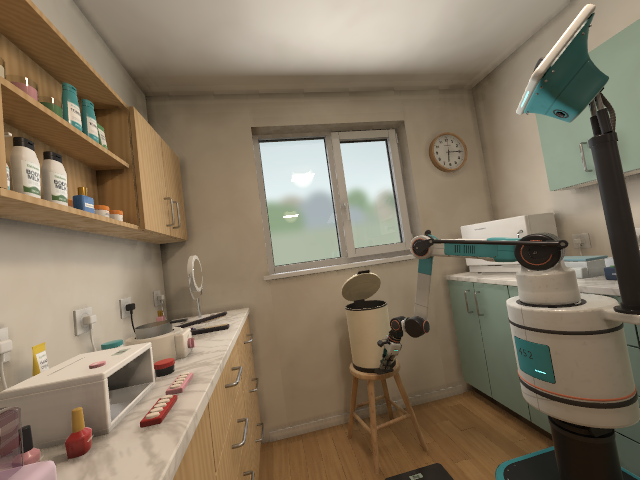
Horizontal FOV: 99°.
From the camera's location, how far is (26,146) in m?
0.696

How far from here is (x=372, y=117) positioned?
202.7 centimetres

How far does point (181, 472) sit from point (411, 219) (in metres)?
2.013

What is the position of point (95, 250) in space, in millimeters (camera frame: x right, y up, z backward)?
(-879, -41, -1067)

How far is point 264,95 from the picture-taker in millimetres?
1898

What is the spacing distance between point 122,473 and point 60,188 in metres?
0.784

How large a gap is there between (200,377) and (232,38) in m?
1.573

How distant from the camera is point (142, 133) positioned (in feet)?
4.026

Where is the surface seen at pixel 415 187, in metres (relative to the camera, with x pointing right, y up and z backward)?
(0.715, 0.393, -2.041)

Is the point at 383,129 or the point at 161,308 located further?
the point at 383,129

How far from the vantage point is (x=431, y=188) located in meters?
2.063

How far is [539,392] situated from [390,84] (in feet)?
6.510

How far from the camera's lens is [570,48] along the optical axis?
71.9 cm

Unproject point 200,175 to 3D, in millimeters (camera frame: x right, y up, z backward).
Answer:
(-780, 421, -1779)

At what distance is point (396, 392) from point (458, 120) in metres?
2.096

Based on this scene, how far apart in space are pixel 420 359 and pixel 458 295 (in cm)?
52.7

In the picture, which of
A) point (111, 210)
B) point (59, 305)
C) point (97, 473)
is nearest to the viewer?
point (97, 473)

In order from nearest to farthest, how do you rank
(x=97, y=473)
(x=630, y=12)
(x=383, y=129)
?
1. (x=97, y=473)
2. (x=630, y=12)
3. (x=383, y=129)

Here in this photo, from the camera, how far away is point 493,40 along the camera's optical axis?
1.682m

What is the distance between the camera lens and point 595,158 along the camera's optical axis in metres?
0.776

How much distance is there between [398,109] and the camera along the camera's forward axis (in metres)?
2.070

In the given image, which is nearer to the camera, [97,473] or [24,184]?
[97,473]

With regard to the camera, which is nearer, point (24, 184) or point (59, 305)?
point (24, 184)
